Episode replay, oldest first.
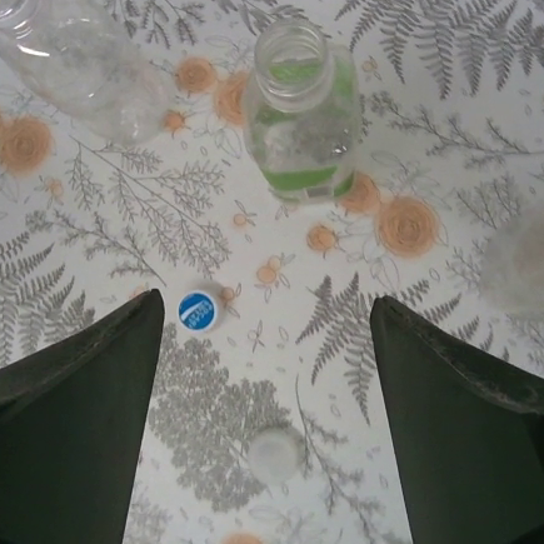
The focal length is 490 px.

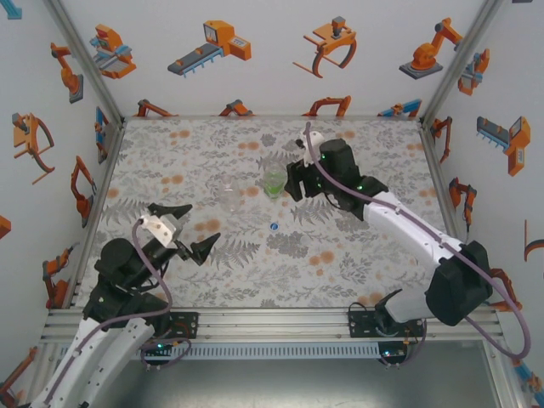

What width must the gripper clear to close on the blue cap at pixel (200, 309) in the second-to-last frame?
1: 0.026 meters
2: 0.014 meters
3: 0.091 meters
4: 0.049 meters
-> 1
